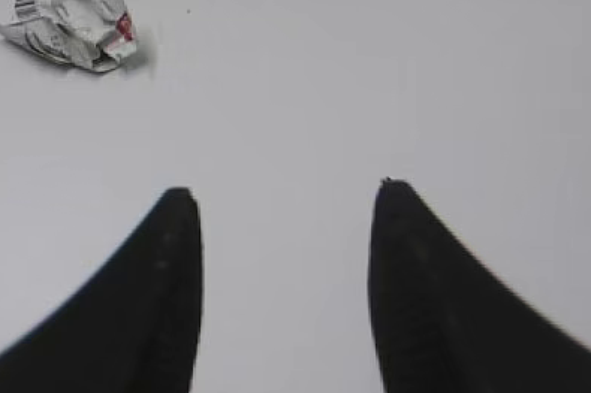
The left-right offset of the waste paper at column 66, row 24 with respect to the end effector is 121 millimeters to the left.
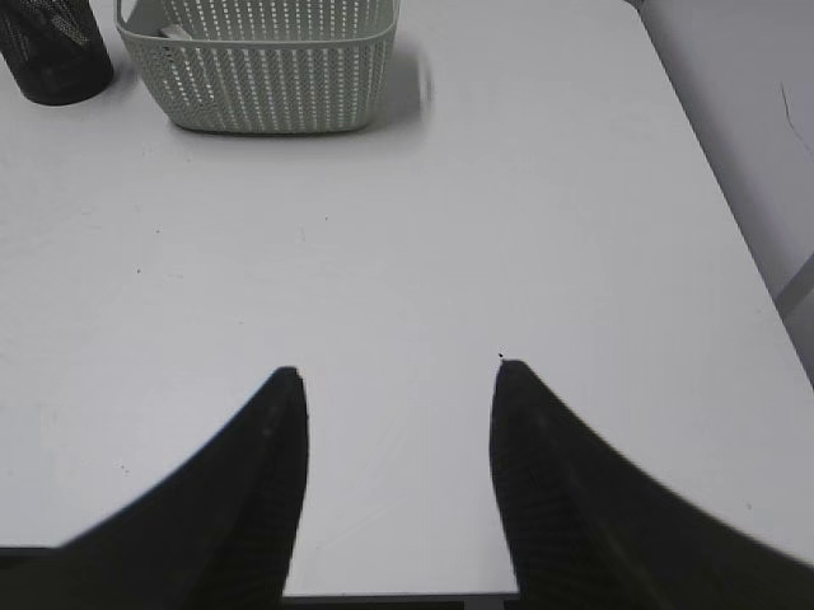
The left-right offset of the sage-green basket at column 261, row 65 with respect to the end effector is 94 millimeters to the left.
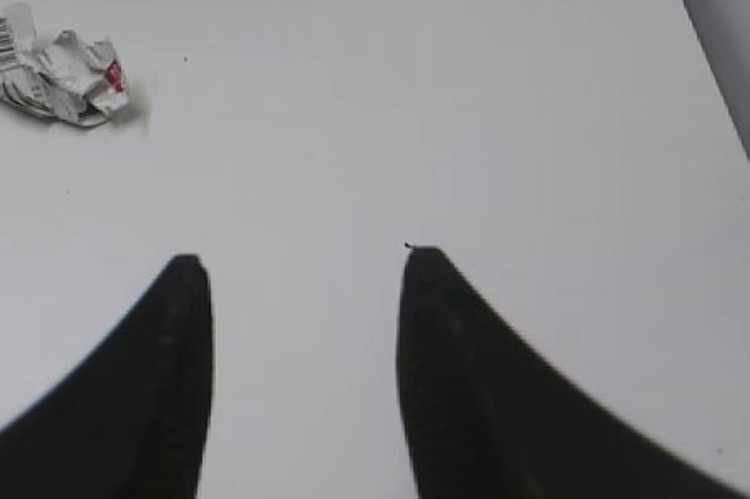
The left-right offset of the waste paper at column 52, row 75 with respect to the end effector is 125 millimeters to the left.
